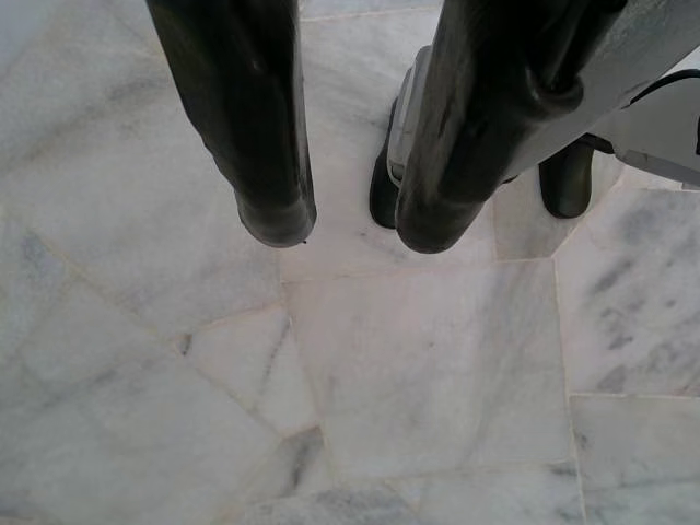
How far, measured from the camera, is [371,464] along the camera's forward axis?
66.8 cm

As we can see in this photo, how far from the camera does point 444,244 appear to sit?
0.316 feet

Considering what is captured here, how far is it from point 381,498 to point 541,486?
0.835ft

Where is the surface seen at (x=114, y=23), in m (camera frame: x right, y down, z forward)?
(-0.321, -0.316, 0.572)

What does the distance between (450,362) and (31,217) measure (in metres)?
0.635

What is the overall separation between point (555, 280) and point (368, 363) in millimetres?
302

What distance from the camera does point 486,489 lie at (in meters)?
0.679

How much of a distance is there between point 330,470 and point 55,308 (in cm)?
47.3

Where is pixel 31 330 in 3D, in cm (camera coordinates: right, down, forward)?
(-47.0, 10.2, 62.3)

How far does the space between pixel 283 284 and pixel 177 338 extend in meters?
0.175

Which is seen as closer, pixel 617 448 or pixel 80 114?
pixel 80 114

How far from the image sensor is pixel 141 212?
1.989 feet

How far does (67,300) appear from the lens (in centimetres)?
61.9

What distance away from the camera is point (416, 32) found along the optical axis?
582 mm

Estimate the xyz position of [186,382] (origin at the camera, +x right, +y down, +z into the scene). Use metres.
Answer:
(-0.250, 0.180, 0.640)

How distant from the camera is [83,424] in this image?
647mm

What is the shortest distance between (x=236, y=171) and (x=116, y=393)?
699mm

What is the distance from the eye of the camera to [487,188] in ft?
0.233

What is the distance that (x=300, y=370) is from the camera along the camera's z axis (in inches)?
25.31
